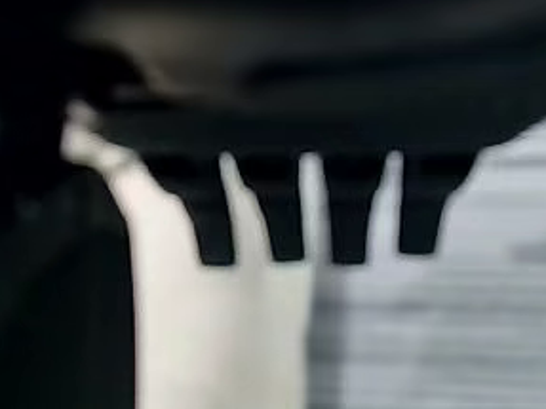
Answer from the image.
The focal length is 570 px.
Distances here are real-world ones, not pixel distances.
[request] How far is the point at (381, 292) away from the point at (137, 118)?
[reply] The distance is about 59.6 centimetres.
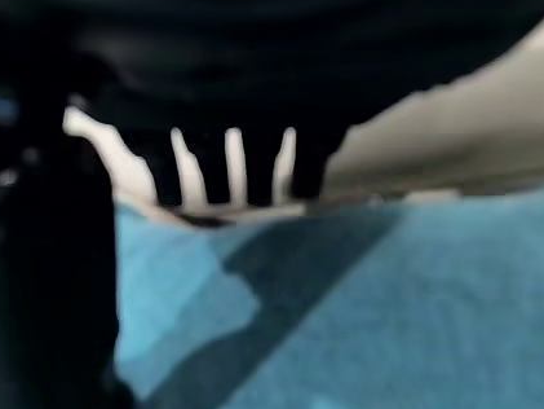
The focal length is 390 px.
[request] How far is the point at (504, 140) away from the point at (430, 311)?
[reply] The distance is about 7.9 centimetres.
